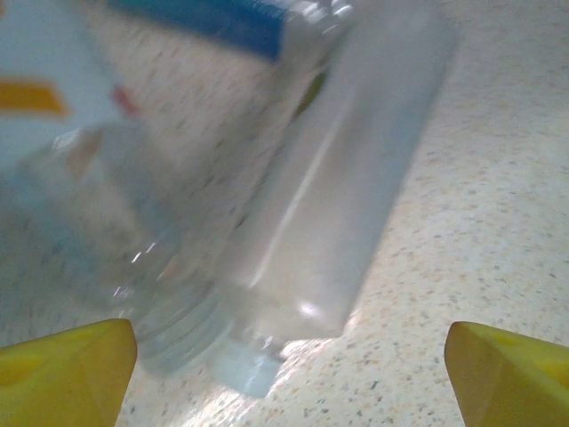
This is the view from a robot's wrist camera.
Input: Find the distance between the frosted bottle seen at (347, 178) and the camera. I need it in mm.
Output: Somewhere near 146 millimeters.
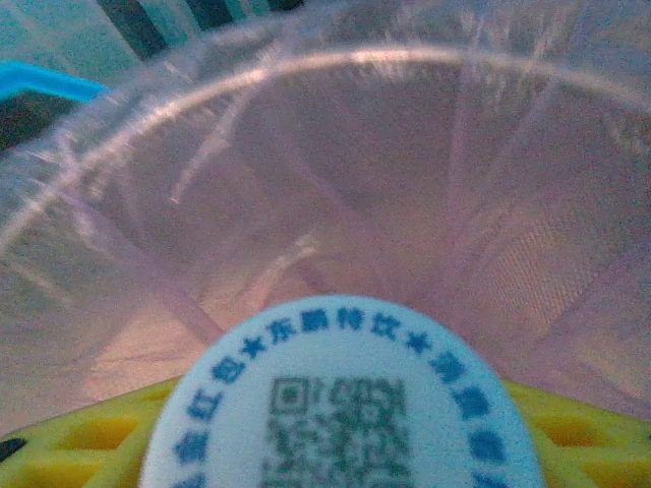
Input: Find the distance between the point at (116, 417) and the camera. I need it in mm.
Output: Somewhere near 70 millimeters.
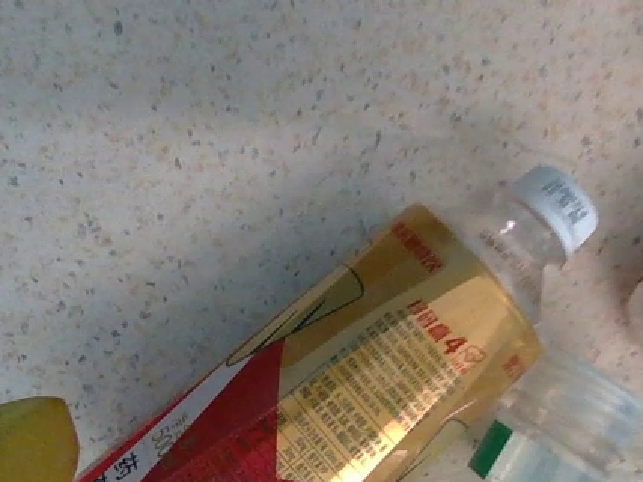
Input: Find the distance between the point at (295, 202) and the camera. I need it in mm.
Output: Somewhere near 224 millimeters.
